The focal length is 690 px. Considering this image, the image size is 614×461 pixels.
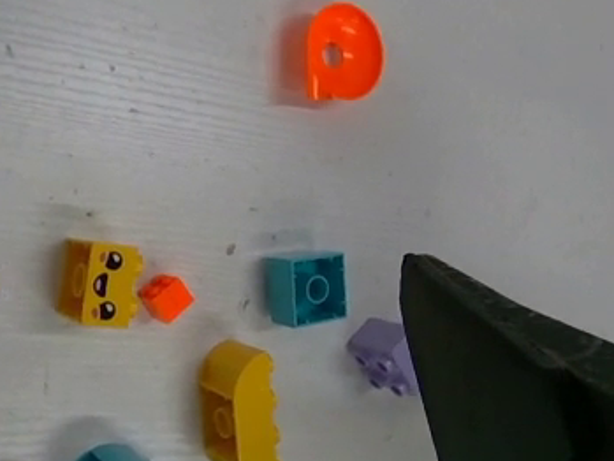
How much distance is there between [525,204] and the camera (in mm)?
450

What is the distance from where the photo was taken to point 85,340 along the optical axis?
280 millimetres

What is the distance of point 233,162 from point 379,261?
104 millimetres

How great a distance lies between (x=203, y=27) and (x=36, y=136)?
9.4 cm

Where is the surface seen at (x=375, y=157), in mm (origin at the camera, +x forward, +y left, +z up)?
(374, -36, 39)

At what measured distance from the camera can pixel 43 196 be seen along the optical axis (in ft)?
0.88

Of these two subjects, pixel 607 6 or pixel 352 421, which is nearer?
pixel 352 421

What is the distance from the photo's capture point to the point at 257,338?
1.090ft

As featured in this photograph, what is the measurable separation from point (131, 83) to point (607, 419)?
0.822ft

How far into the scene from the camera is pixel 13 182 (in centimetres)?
25.9

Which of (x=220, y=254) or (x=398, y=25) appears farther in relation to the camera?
(x=398, y=25)

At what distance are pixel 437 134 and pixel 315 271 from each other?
124 millimetres

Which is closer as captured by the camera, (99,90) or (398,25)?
(99,90)

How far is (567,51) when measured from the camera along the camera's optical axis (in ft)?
1.55

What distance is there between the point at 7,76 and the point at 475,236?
280 mm

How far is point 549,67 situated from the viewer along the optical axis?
46.3cm

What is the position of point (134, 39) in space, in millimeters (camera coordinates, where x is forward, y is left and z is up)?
(288, 75, 83)

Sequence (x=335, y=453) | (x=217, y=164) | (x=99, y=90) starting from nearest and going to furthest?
(x=99, y=90)
(x=217, y=164)
(x=335, y=453)

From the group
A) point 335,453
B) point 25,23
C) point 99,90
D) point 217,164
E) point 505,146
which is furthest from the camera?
point 505,146

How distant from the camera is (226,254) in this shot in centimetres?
32.0

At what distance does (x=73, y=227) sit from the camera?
275 millimetres

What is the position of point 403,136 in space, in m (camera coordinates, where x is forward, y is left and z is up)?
(0.385, -0.052, 0.052)

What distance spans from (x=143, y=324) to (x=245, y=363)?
0.05 metres
